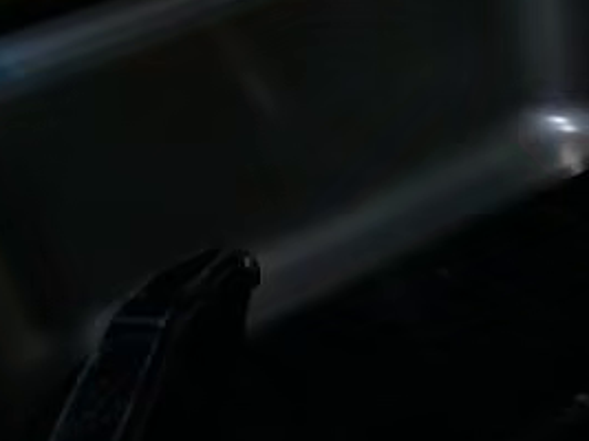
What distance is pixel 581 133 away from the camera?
62.0 cm

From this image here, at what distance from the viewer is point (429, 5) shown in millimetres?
596

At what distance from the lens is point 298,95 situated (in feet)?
1.94

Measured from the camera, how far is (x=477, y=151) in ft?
2.09

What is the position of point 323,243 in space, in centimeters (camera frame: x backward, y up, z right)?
(-61.9, -1.5, 2.1)

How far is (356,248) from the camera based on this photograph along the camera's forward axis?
2.018ft

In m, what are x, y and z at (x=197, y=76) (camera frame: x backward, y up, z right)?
(-0.568, 0.092, -0.059)

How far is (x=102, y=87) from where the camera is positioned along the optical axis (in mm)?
552

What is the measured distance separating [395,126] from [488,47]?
89 mm

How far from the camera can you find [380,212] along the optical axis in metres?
0.63

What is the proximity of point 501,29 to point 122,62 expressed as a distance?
26.0cm

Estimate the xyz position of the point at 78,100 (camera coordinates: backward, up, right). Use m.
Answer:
(-0.549, 0.073, -0.125)

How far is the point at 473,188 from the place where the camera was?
62.6cm

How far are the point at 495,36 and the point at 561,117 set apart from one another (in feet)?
0.26

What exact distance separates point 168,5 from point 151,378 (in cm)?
50.2

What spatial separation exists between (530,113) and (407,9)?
0.12 m

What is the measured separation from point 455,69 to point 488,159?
7.1 cm

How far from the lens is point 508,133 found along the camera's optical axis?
2.094 feet
